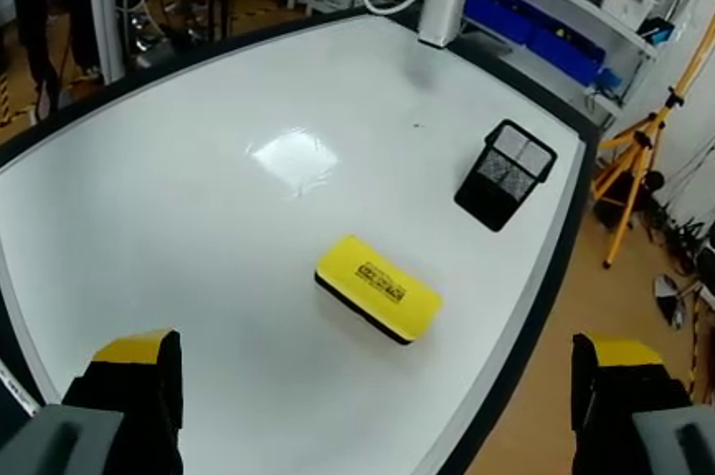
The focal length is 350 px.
Could you tell me how long the yellow block eraser is in the real world? (Unit: inches)
Answer:
About 4.2 inches.
